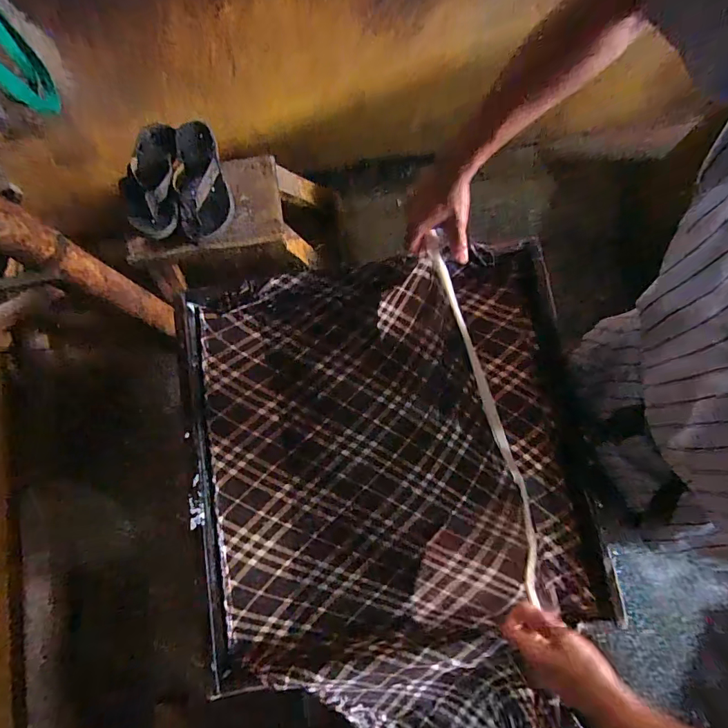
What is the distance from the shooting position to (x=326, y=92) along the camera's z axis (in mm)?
1174

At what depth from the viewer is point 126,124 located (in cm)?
113.9

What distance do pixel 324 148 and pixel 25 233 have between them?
0.98 metres

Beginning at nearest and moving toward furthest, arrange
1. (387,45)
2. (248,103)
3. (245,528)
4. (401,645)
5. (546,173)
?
(401,645) < (245,528) < (387,45) < (248,103) < (546,173)

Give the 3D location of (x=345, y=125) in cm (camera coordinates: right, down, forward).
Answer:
(-5.9, -74.5, 133.8)

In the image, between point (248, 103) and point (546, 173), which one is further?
point (546, 173)

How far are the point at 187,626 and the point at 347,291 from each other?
1339 millimetres

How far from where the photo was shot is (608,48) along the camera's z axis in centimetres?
39.0

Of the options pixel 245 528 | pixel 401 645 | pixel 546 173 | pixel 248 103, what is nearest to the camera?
pixel 401 645

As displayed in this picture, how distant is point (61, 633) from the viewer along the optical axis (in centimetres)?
121.0

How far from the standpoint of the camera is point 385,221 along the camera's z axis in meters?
1.47

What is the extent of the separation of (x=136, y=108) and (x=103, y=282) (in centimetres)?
53.0

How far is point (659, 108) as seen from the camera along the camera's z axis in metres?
1.35

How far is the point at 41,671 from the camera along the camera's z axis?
3.793ft

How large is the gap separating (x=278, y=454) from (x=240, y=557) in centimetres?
15.4

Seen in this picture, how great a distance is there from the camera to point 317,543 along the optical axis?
2.060 ft

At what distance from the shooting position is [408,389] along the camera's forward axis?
65.5 centimetres

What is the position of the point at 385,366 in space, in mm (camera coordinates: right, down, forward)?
(33, 4, 662)

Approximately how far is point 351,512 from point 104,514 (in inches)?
40.95

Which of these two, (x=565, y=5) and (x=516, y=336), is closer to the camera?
(x=516, y=336)

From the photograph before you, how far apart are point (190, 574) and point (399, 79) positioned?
166.4 cm

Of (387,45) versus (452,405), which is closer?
(452,405)

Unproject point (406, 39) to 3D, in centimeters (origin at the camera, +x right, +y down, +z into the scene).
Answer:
(10.2, -77.7, 102.4)
